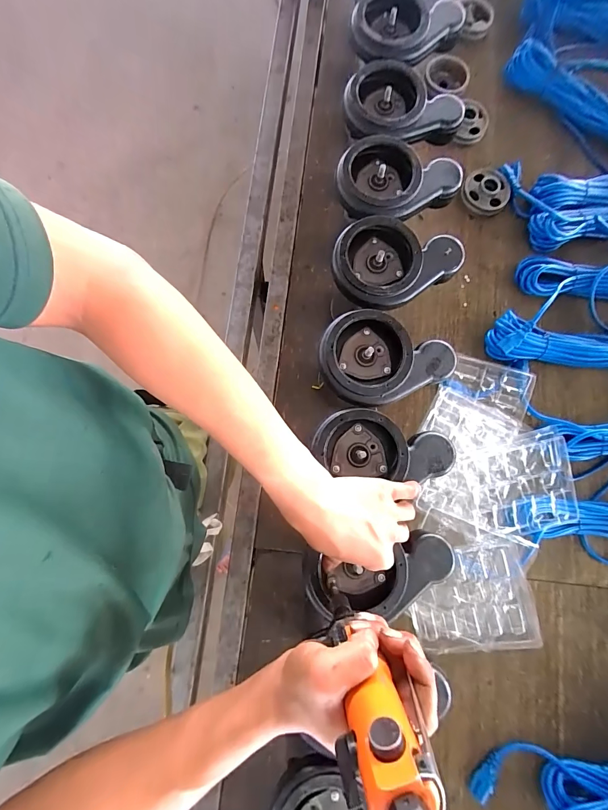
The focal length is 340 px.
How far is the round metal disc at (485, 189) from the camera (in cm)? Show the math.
Opposite edges: (460, 192), (510, 192)
True span ≈ 9.7 cm
Span in the image = 510 - 460 = 50 px
Depth = focal length × true span / span in the image = 340 × 9.7 / 50 = 66.0 cm
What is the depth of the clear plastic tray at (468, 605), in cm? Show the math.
Opposite edges: (409, 611), (536, 611)
True span ≈ 19.0 cm
Span in the image = 536 - 409 = 127 px
Depth = focal length × true span / span in the image = 340 × 19.0 / 127 = 50.9 cm
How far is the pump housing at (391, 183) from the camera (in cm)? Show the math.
Opposite edges: (335, 175), (462, 181)
True span ≈ 17.7 cm
Span in the image = √((462 - 335)² + (181 - 175)²) = 127 px
Depth = focal length × true span / span in the image = 340 × 17.7 / 127 = 47.4 cm
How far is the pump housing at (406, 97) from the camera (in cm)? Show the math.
Opposite edges: (343, 98), (465, 109)
True span ≈ 18.1 cm
Span in the image = √((465 - 343)² + (109 - 98)²) = 122 px
Depth = focal length × true span / span in the image = 340 × 18.1 / 122 = 50.4 cm
